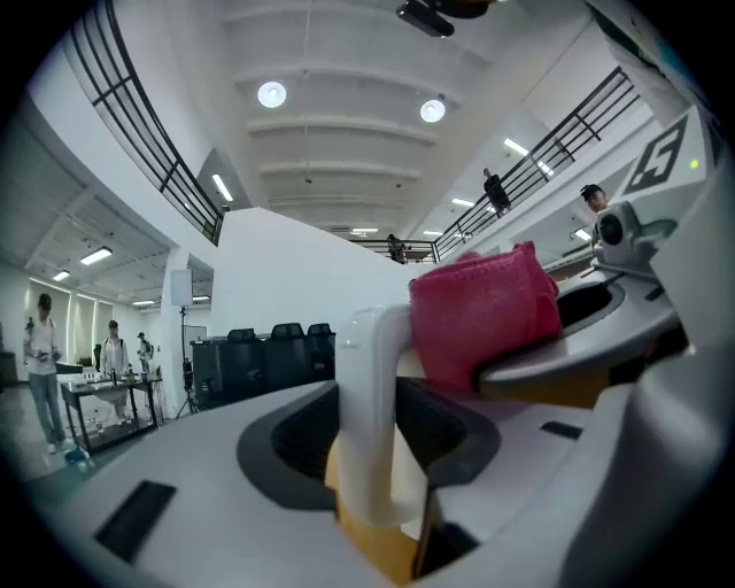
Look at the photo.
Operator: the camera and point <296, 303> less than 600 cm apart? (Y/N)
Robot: Y
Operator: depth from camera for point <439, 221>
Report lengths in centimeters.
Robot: 790.1 cm
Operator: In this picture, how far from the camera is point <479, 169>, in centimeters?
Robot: 474.1 cm
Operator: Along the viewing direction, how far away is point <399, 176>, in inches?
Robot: 231.2 in
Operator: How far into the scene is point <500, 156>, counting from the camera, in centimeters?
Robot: 407.7 cm
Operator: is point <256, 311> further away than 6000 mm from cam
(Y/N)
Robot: N
